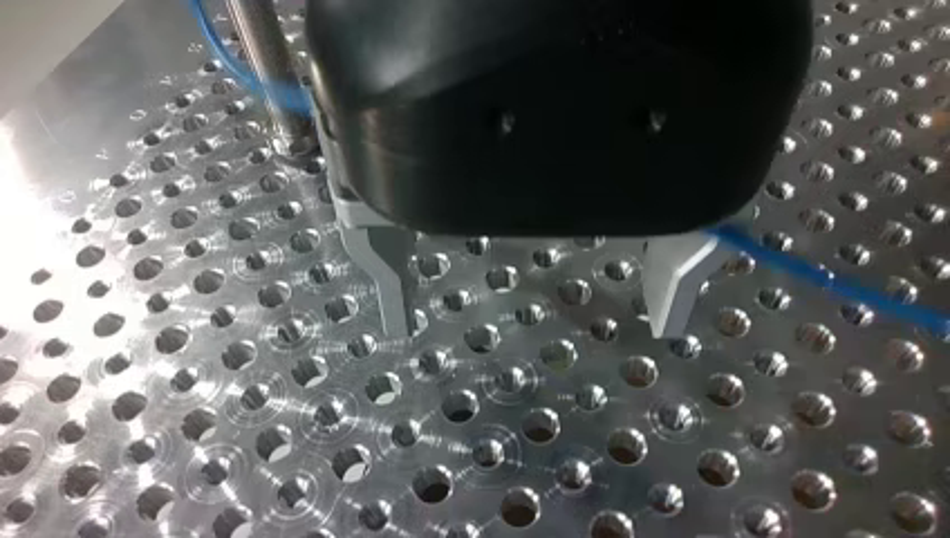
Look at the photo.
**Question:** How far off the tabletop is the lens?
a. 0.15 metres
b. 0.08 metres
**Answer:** a

